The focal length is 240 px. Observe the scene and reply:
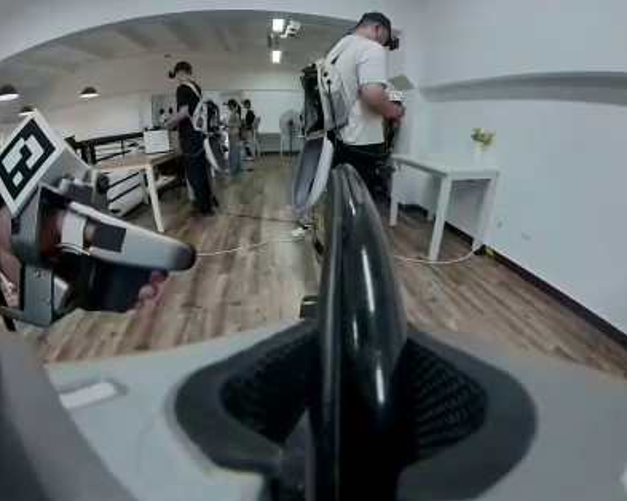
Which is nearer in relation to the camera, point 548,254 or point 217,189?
point 548,254

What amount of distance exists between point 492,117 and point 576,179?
2.942 ft

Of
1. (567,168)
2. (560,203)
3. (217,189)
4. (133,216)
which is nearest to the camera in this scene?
(567,168)

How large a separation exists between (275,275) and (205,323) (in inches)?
23.45

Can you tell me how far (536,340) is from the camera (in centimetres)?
100.3

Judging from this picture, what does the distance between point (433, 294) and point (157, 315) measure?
5.779ft

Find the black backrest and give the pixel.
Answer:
(353, 257)

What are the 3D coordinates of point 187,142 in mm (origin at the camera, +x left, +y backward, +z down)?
(1409, -2348, -1101)

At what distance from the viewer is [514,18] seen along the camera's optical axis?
2.627ft

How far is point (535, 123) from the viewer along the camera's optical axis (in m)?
1.078

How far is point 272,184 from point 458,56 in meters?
3.455

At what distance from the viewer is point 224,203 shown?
3.248m

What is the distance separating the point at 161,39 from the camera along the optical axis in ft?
12.944

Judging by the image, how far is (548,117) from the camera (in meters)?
0.966

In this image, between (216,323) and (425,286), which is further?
(425,286)

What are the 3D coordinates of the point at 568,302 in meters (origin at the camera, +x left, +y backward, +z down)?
(-1.684, -1.100, 0.457)

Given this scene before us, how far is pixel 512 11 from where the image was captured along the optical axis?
78.5cm

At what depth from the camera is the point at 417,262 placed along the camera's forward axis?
1850 mm
